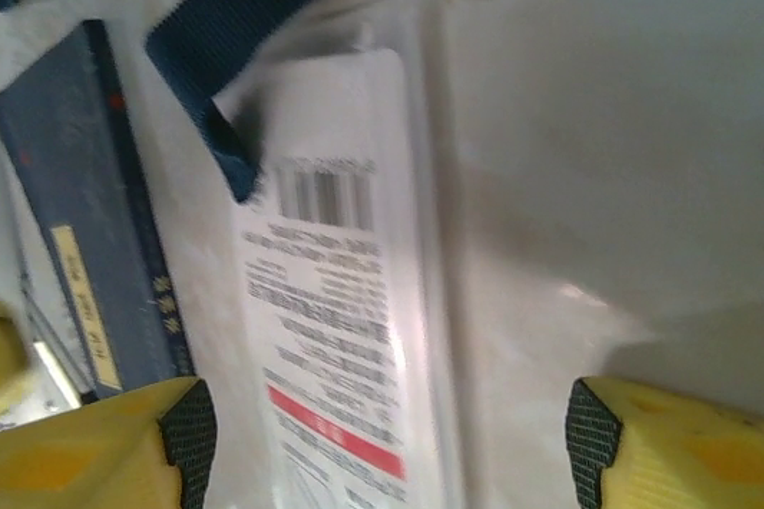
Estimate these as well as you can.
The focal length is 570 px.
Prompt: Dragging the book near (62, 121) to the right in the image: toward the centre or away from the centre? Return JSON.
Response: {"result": "toward the centre"}

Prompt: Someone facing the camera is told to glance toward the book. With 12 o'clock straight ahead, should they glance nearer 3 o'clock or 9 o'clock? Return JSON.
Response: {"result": "3 o'clock"}

